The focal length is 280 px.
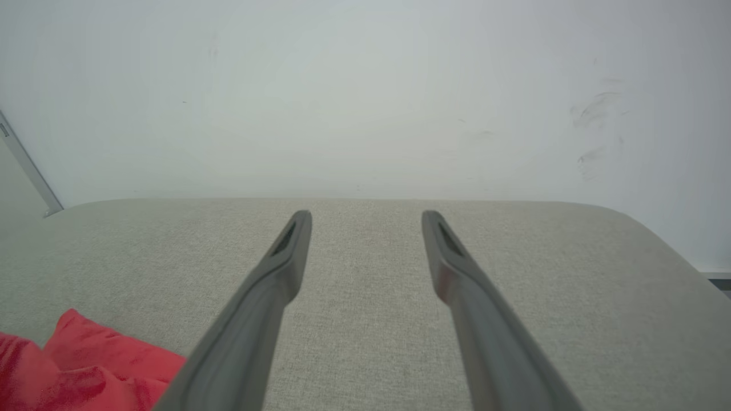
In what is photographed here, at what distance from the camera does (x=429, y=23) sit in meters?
0.48

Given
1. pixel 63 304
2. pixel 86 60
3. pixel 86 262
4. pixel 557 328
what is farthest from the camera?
pixel 86 60

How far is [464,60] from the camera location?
49.9 centimetres

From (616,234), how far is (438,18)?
0.43 m

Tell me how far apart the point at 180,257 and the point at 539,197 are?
0.67m

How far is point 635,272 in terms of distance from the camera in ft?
0.97

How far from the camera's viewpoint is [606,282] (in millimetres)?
284

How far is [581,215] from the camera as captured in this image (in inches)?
16.05

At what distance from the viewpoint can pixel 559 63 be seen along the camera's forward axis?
47.7cm

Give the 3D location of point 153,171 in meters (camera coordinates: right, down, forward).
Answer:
(-0.558, -0.080, 0.722)

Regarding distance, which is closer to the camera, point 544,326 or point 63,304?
point 544,326

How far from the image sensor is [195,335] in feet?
0.85

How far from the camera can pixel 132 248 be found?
390mm

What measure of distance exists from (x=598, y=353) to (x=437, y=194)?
17.03 inches

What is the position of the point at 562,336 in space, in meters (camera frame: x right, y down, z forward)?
(0.173, 0.118, 0.236)

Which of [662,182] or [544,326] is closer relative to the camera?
[544,326]

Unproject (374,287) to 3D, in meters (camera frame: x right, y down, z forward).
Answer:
(0.011, 0.091, 0.294)

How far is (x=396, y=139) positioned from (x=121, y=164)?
0.74m

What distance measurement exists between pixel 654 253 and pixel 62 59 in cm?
118.2

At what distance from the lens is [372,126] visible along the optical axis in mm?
580

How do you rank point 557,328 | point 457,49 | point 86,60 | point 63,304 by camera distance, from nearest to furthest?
point 557,328 → point 63,304 → point 457,49 → point 86,60

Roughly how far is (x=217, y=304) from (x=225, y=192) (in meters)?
0.49

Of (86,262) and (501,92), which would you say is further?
(501,92)
